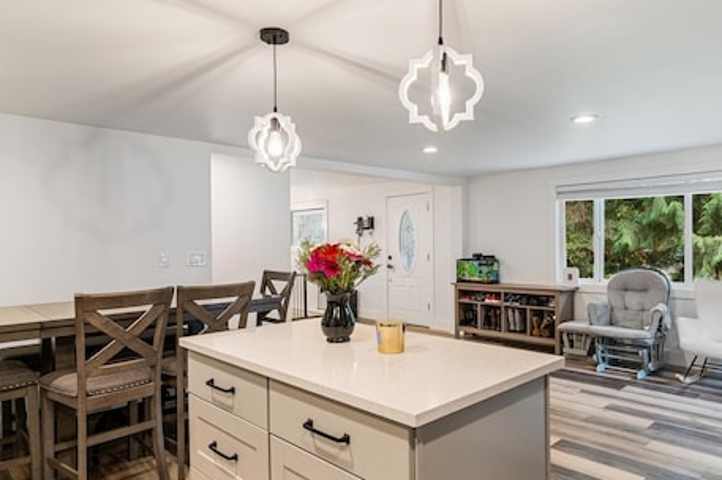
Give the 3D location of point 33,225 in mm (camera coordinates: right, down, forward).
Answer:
(-2252, -103, 3638)

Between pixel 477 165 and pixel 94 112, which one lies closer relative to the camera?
pixel 94 112

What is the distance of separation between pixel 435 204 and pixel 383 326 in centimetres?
538

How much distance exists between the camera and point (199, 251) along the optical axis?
4.36 meters

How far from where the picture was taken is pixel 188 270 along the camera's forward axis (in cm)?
432

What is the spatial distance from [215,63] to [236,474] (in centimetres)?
188

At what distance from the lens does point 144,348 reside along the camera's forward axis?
2599mm

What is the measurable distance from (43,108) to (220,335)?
2235 millimetres

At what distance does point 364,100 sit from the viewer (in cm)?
305

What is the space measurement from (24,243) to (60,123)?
88 cm

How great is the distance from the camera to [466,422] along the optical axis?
1315 mm

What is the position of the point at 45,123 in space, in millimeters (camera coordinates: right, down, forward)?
(-2200, -815, 3679)

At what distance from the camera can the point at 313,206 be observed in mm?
8912

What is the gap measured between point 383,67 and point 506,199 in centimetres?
406

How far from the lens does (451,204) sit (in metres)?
6.73

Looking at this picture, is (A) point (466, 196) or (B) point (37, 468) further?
(A) point (466, 196)

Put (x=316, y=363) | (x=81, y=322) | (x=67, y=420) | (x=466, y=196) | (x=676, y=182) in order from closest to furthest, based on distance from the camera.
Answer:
(x=316, y=363), (x=81, y=322), (x=67, y=420), (x=676, y=182), (x=466, y=196)

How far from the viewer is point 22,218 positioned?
3593 millimetres

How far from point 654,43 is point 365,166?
357 cm

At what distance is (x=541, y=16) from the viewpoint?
188 centimetres

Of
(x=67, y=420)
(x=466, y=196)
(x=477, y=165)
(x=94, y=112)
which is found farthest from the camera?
(x=466, y=196)

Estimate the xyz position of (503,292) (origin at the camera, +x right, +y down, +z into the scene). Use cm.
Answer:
(173, 64, 579)

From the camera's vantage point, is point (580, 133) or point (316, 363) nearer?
point (316, 363)
